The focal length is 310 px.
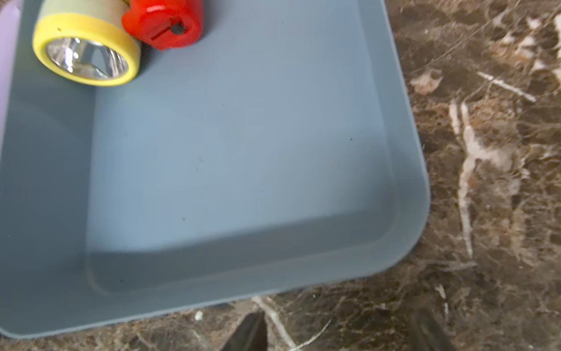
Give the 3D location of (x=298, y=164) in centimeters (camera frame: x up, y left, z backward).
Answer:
(0.6, -1.1, -16.4)

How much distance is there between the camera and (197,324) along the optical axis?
168 mm

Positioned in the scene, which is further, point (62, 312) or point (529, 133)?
point (62, 312)

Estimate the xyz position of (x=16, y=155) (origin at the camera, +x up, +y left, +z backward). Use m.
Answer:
(0.010, 0.122, -0.174)

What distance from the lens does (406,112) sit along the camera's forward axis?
11.4cm

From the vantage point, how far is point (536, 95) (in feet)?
0.44

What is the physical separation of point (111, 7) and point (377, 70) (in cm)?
14.4

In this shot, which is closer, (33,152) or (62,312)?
(62,312)

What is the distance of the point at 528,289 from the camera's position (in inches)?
4.82

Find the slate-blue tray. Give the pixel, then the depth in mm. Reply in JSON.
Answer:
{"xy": [229, 162], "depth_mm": 177}

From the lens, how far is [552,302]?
11.9 cm

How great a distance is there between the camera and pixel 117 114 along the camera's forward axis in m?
0.21

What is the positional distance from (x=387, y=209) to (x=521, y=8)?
0.12 metres

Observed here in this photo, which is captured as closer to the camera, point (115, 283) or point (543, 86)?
point (543, 86)

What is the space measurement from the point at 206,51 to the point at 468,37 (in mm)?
152

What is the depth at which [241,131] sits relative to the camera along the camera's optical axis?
17.8 cm

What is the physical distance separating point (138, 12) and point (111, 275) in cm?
12.9

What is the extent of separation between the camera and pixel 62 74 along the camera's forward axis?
0.20 meters
